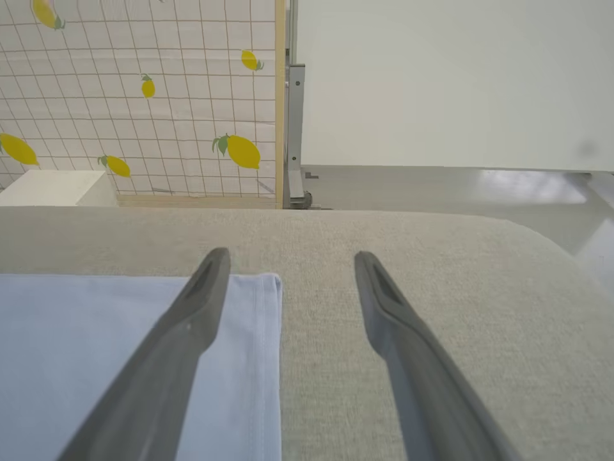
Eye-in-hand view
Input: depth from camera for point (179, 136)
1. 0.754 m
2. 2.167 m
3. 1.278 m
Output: 1
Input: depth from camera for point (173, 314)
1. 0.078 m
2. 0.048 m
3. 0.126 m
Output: 1
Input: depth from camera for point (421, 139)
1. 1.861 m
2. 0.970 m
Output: 2
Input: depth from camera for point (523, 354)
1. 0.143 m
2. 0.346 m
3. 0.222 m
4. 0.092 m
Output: 3
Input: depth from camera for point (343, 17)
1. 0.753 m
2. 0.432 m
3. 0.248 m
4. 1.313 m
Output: 1
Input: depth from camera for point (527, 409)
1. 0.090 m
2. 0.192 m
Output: 2
